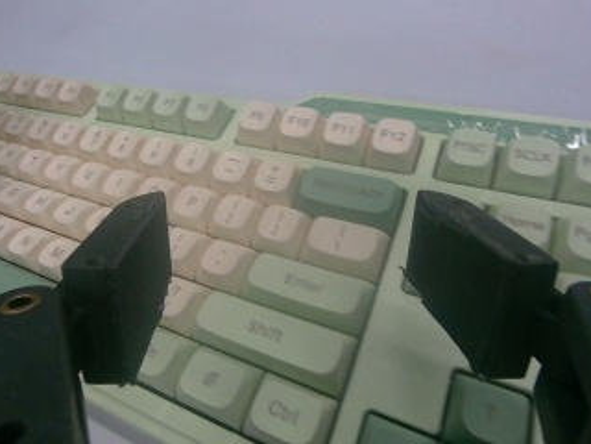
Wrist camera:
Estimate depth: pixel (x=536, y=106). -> Maybe 205 millimeters.
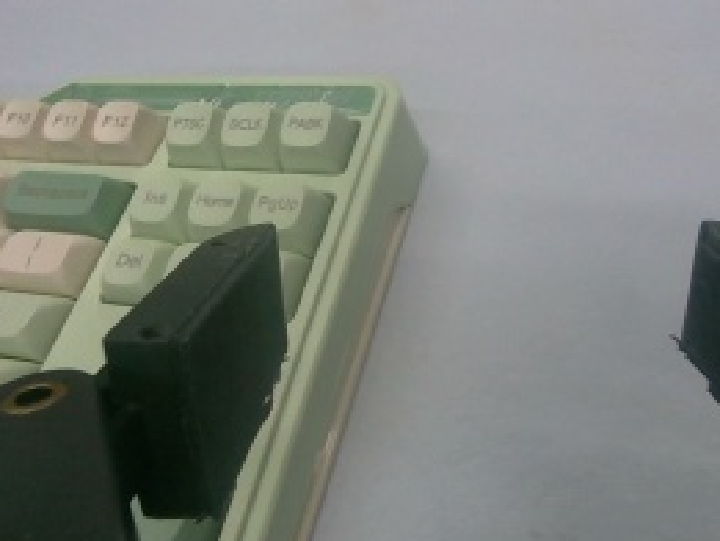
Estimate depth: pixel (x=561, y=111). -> Maybe 199 millimeters.
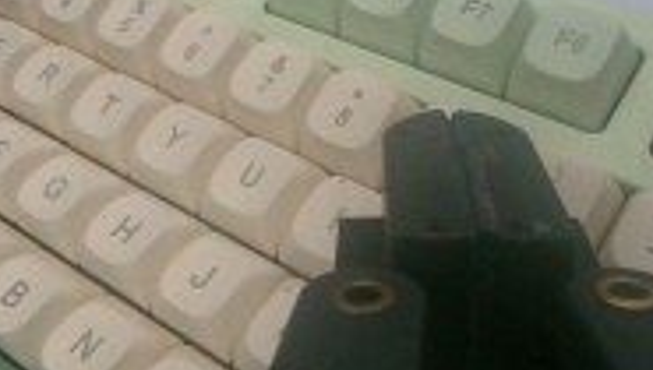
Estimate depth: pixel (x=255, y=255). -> Maybe 128 millimeters.
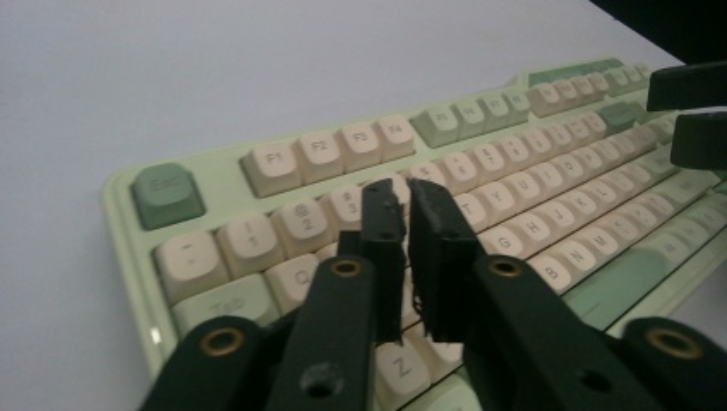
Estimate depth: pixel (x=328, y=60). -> Maybe 254 millimeters.
